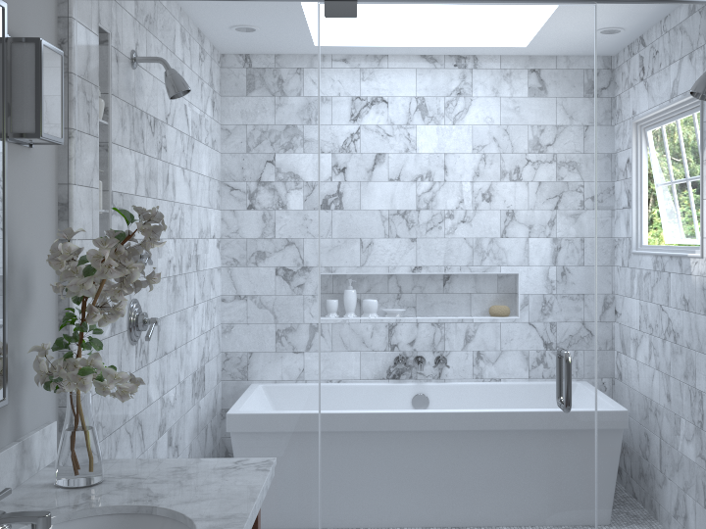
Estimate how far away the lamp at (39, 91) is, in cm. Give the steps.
Edges: (35, 38), (35, 143)
True size ≈ 27.1 cm
Size in pixels = 143 − 38 = 105 px
Focal length ≈ 870 px
Depth = focal length × true size / size in pixels = 870 × 27.1 / 105 = 224.5 cm
